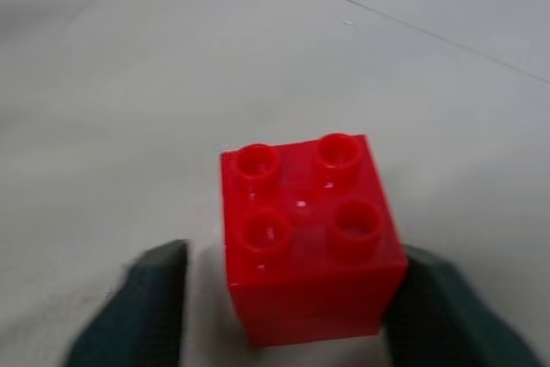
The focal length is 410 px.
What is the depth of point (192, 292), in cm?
10.0
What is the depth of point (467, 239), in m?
0.097
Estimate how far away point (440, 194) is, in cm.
10.5
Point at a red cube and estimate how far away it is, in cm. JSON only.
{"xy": [316, 262], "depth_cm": 7.3}
